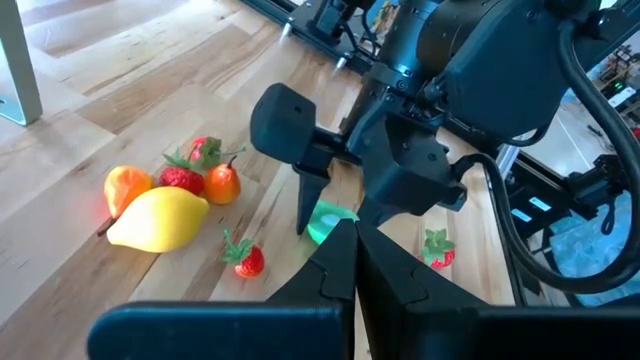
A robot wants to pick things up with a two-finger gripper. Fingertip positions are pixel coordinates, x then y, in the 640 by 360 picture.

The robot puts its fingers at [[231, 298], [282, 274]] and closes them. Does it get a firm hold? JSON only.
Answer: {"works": false, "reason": "slips"}

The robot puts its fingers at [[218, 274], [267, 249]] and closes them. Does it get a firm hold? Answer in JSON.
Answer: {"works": true}

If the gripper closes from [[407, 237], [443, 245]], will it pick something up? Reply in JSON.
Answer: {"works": true}

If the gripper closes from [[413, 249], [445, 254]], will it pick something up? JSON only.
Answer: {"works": true}

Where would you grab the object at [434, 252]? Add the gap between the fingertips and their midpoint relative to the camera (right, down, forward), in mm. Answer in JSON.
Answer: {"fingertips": [[411, 237], [450, 266]], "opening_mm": 53, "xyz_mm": [118, 75, 349]}

